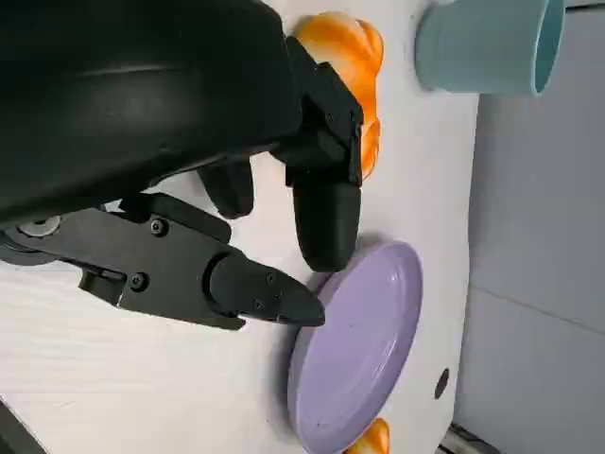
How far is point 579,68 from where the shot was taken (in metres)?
0.381

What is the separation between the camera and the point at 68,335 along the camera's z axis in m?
0.159

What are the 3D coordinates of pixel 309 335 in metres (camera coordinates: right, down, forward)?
(0.001, 0.073, 0.255)

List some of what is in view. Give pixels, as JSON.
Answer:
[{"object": "bun", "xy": [352, 85]}]

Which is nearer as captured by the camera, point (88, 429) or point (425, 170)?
point (88, 429)

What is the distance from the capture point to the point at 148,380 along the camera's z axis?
0.639 ft

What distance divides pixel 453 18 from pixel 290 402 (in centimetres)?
30.4

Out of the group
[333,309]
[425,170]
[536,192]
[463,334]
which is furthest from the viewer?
[463,334]

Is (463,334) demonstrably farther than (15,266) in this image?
Yes

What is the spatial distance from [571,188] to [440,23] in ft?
0.902

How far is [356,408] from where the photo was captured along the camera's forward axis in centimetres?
36.4

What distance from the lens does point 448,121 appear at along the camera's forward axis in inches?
15.54

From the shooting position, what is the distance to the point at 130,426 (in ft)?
0.633

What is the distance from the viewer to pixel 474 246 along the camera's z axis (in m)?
0.549

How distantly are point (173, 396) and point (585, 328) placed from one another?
527mm

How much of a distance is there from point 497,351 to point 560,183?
304mm

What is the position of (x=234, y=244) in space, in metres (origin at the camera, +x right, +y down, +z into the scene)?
(-0.042, 0.009, 0.217)

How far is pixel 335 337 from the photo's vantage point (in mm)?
319
